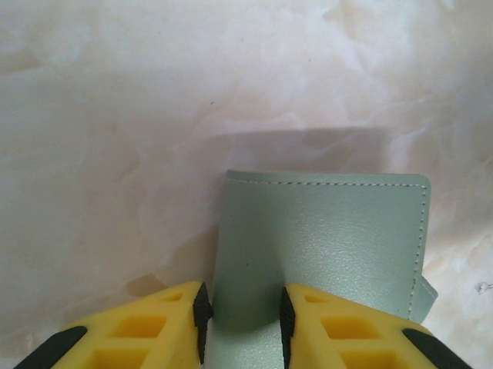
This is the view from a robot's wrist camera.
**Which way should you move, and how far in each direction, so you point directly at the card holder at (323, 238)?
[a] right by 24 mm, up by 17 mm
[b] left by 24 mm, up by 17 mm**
[a] right by 24 mm, up by 17 mm

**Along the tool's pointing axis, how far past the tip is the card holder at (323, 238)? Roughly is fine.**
7 mm

